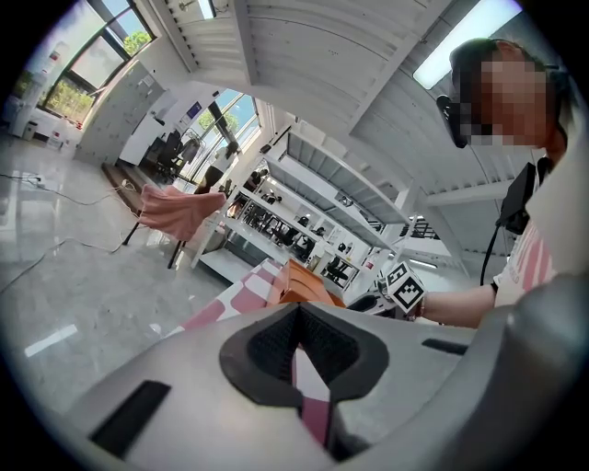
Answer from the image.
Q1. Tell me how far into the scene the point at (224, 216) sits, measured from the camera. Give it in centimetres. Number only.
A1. 132.6

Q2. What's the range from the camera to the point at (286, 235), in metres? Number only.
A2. 3.305

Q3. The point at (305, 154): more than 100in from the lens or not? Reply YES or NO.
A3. NO.

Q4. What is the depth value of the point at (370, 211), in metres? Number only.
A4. 2.006

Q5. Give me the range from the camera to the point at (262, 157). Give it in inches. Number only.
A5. 51.5

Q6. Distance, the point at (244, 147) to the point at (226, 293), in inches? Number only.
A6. 319.4

